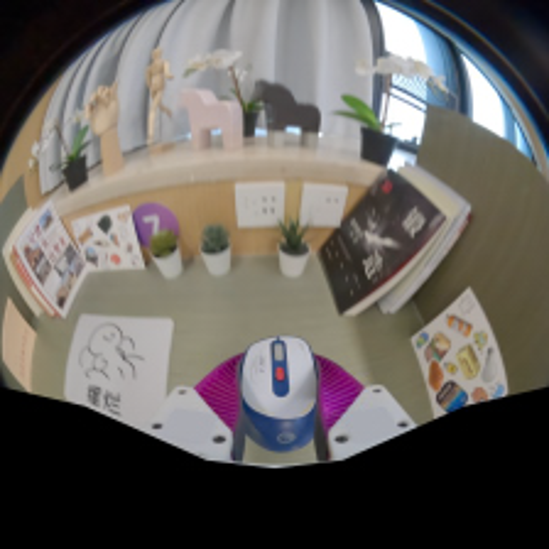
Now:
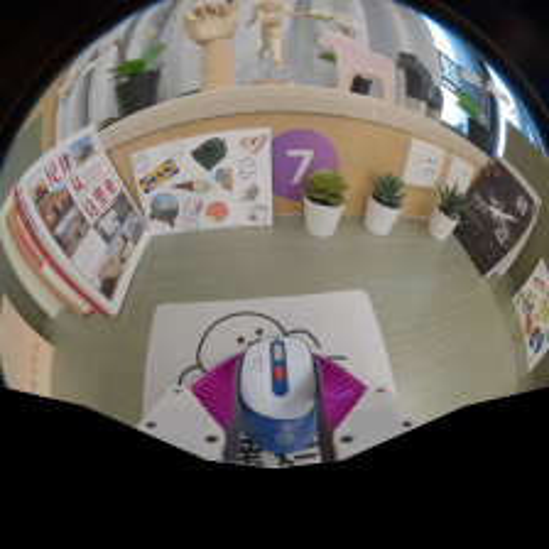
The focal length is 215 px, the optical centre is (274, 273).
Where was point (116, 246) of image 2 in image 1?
[66, 278]
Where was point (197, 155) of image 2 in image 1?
[99, 225]
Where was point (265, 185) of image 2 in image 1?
[135, 243]
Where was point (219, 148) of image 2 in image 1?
[108, 220]
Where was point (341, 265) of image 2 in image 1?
[169, 300]
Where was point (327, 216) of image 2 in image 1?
[165, 265]
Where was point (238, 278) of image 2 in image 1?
[115, 304]
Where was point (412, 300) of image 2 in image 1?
[210, 332]
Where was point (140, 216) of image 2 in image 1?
[81, 259]
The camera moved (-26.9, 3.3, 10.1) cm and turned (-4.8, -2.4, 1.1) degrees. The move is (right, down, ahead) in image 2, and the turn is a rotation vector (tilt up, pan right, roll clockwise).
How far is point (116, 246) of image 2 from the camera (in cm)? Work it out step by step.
In image 1: (66, 278)
Lens distortion: too large to triangulate
Depth ≈ 23.7 cm
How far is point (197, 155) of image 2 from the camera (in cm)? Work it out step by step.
In image 1: (99, 225)
Lens distortion: too large to triangulate
Depth ≈ 24.7 cm
